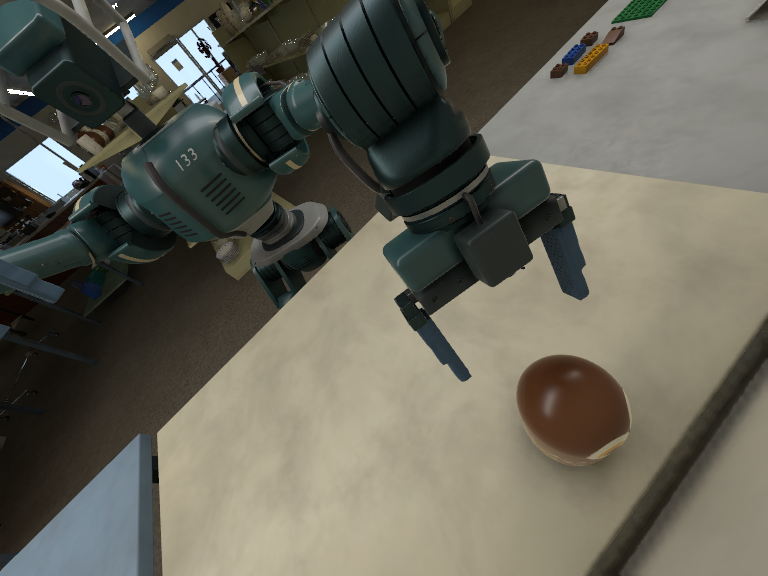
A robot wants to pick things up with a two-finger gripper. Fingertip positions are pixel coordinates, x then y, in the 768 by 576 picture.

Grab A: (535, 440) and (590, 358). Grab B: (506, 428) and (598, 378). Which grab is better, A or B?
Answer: A

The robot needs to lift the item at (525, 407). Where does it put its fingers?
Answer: [[512, 401], [636, 407]]

